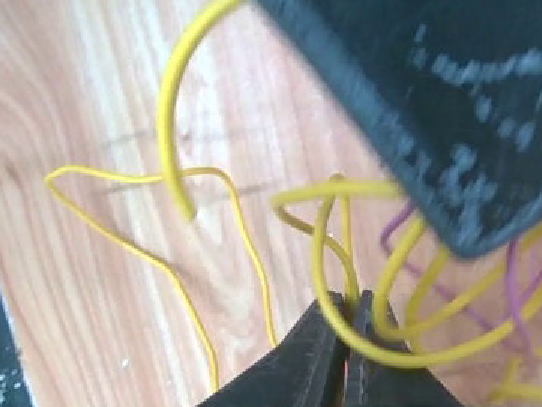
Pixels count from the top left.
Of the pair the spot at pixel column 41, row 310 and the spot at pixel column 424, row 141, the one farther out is the spot at pixel column 41, row 310.
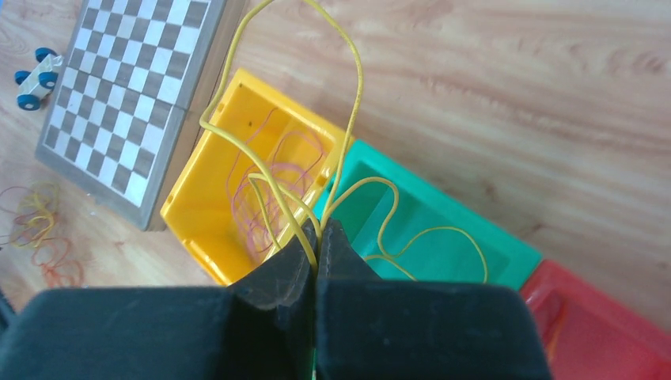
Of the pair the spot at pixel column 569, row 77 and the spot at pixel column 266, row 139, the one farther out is the spot at pixel column 266, row 139.
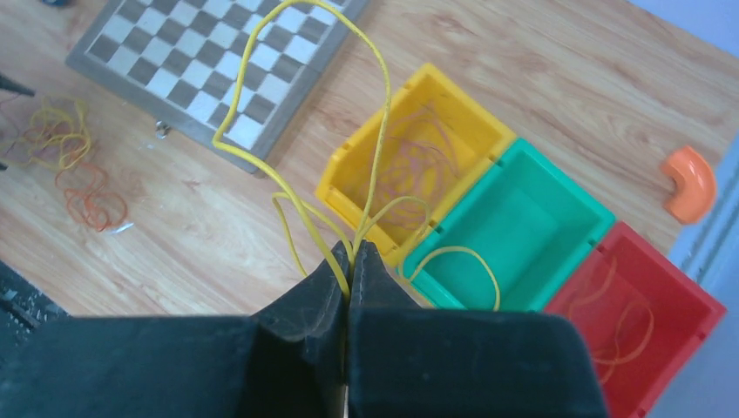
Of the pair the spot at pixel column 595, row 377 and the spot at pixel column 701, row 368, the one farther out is the spot at pixel column 701, row 368.
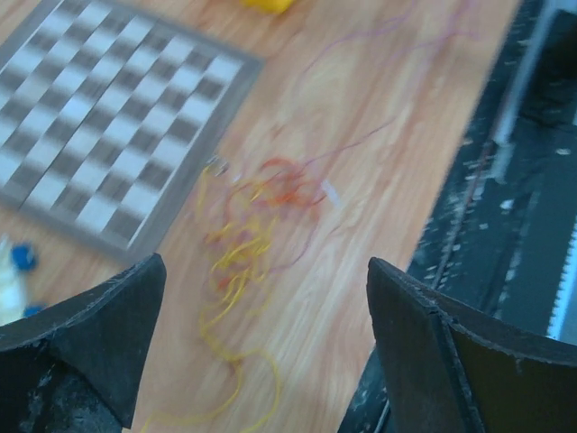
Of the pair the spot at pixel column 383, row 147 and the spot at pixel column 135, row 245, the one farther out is the spot at pixel column 383, row 147.
